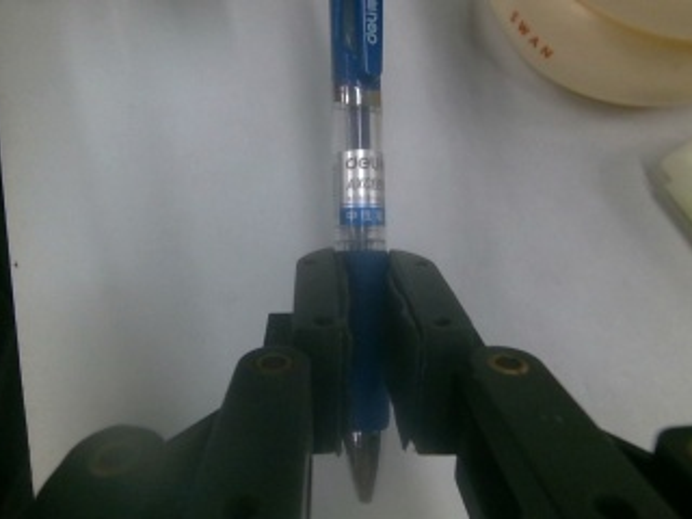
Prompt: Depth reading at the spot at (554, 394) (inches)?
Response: 2.4 inches

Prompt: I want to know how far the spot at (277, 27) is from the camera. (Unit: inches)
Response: 6.7 inches

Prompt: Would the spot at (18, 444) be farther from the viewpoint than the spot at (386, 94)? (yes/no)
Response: Yes

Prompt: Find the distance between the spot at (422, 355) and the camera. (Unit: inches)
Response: 2.8 inches

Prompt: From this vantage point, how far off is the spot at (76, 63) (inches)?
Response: 6.8 inches

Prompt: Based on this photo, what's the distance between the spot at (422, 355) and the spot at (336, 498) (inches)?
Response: 3.7 inches

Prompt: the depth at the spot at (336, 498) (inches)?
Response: 5.7 inches

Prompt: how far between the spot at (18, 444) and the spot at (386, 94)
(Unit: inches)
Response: 9.7 inches

